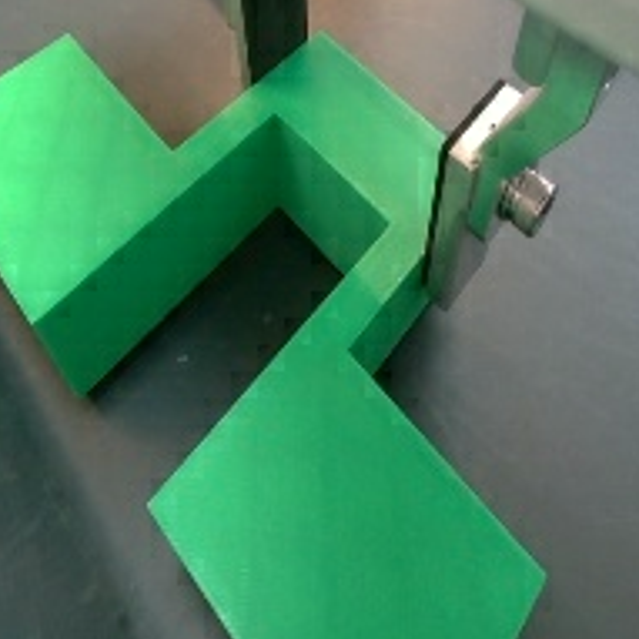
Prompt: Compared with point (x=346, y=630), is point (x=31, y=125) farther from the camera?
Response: yes

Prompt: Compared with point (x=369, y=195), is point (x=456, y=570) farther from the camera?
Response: no

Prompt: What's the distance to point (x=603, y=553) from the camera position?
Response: The depth is 133 mm.

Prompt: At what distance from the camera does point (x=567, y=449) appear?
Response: About 143 mm.

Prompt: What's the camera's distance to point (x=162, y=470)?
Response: Estimated at 138 mm.

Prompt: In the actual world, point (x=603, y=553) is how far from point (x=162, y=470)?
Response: I get 115 mm.

